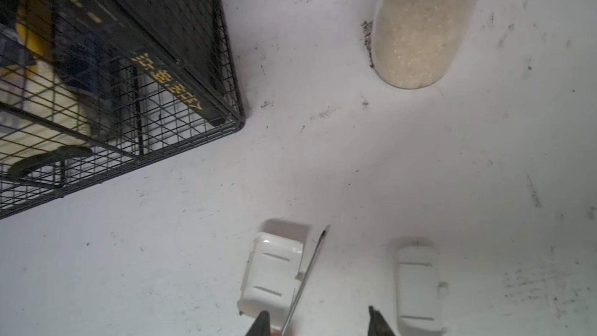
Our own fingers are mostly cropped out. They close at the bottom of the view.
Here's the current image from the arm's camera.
- Camera-to-orange-and-black screwdriver at 304,271 range? Measure in millimetres. Digits only.
= 173
- What is the lateral distance, with direction, from the gripper tips to the orange-and-black screwdriver at 304,271? Measure in millimetres. Digits only. Use signs: + is right.
= -9
